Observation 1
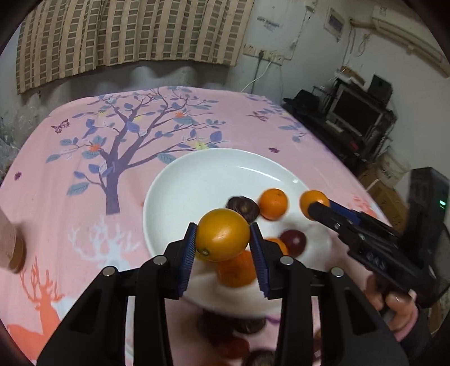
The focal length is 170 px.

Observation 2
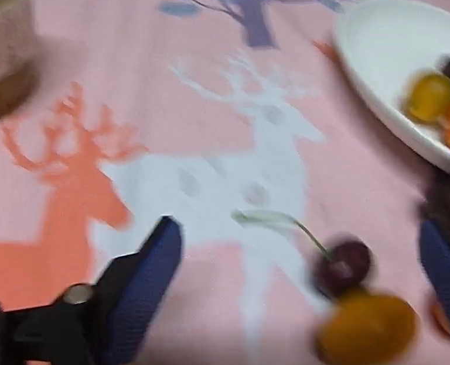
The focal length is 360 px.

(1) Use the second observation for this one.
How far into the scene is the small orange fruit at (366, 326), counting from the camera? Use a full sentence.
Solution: In camera coordinates, the small orange fruit at (366, 326) has a depth of 12.3 cm.
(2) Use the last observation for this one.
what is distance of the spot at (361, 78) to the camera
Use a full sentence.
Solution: Measured from the camera, the spot at (361, 78) is 20.9 cm away.
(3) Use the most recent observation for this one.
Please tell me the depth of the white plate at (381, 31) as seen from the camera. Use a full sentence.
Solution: Looking through the camera, the white plate at (381, 31) is about 29.4 cm away.
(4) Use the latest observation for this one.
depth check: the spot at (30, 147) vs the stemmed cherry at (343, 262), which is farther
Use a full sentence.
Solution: Comparing the stemmed cherry at (343, 262) and the spot at (30, 147), the more distant object is the spot at (30, 147).
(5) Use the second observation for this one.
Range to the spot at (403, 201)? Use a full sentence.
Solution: The spot at (403, 201) has a depth from the camera of 19.8 cm.
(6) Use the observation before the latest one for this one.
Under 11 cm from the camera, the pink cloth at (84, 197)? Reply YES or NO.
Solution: NO.
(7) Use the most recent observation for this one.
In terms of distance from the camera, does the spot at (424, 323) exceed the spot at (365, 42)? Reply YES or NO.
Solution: NO.
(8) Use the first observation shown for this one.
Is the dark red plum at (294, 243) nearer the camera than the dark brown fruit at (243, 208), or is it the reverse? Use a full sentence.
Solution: Depth-wise, of the dark red plum at (294, 243) and the dark brown fruit at (243, 208), the nearer is the dark red plum.
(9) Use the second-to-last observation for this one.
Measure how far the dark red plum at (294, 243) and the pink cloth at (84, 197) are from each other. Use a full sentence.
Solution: From the dark red plum at (294, 243) to the pink cloth at (84, 197) it is 30.0 cm.
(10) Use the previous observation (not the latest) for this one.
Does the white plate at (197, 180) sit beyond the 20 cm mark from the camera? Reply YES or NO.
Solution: YES.
